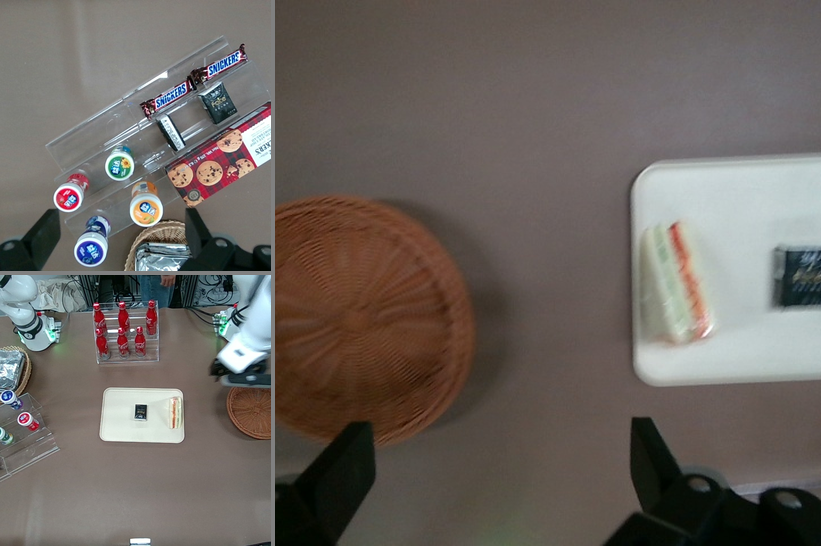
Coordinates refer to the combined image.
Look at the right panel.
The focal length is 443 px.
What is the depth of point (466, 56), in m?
0.483
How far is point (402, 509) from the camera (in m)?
0.594
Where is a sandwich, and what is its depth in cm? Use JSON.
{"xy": [679, 284], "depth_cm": 48.9}
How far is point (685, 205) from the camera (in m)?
0.509
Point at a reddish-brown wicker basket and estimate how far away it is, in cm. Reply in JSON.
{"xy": [340, 320], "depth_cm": 53.0}
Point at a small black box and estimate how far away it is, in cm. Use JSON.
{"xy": [802, 276], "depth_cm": 49.9}
